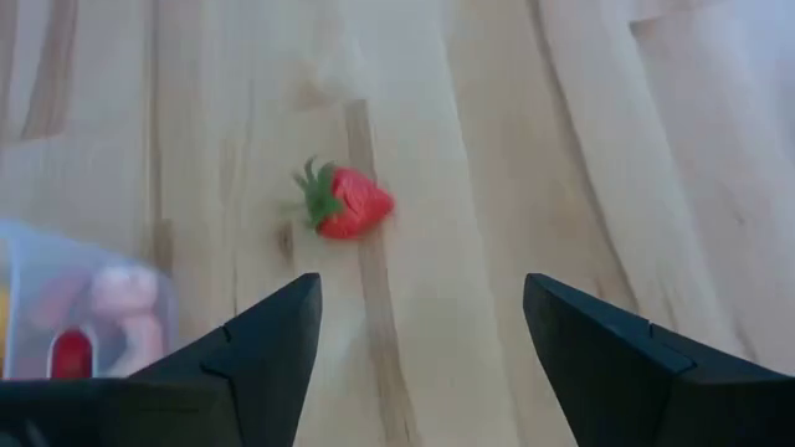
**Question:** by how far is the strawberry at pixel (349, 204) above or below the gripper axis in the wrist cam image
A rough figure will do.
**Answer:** up 3 millimeters

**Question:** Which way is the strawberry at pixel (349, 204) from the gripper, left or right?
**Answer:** left

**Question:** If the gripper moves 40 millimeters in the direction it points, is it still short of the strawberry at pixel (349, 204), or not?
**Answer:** yes

